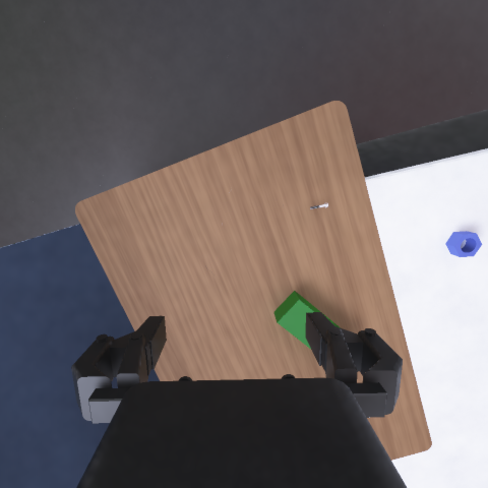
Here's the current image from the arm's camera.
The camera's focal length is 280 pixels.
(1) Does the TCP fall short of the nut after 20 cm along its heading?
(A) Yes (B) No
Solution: B
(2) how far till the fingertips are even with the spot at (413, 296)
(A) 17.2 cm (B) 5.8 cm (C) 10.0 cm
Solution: A
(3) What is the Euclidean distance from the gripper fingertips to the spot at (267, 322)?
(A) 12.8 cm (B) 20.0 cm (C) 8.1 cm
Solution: B
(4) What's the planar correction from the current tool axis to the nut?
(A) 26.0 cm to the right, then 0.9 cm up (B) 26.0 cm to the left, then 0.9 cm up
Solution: A
